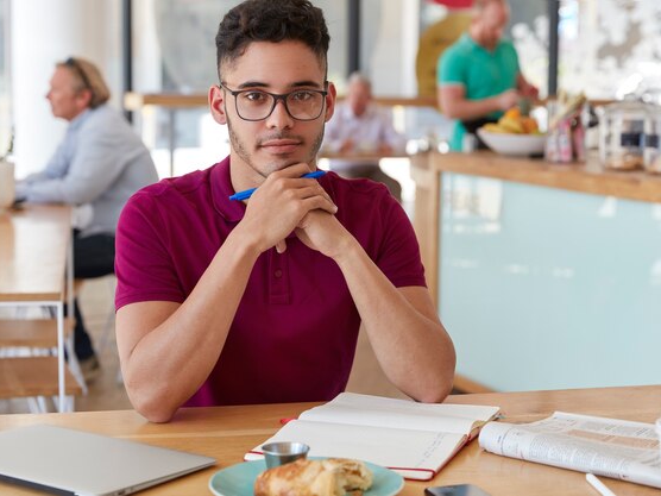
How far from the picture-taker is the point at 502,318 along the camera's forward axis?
3938 millimetres

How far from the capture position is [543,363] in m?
3.71

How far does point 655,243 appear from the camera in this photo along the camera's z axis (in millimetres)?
3232

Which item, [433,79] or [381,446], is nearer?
[381,446]

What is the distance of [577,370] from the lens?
3.55m

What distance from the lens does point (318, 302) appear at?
1.77 meters

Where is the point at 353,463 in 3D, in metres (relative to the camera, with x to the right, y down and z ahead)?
(0.02, 0.22, 1.16)

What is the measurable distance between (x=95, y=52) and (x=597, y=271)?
14.7 feet

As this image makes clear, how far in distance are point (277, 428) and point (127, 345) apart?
0.30m

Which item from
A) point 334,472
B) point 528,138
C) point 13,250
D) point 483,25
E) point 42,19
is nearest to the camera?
point 334,472

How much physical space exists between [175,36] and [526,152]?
5128 mm

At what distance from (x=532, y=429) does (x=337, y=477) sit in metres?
0.38

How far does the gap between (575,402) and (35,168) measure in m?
5.91

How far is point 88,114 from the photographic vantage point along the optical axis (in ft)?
15.3

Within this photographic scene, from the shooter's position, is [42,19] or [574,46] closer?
[42,19]

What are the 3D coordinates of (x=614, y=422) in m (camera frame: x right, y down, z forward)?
(0.36, 0.22, 1.48)

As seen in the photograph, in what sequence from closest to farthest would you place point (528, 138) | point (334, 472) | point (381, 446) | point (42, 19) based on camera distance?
point (334, 472), point (381, 446), point (528, 138), point (42, 19)

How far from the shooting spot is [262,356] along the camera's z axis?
1750 millimetres

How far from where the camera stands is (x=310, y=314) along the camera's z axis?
69.6 inches

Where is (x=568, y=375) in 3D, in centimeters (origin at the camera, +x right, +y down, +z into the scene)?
(74, 39, 359)

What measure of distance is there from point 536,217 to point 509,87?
1.54m

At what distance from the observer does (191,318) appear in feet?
5.27

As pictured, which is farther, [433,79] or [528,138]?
[433,79]
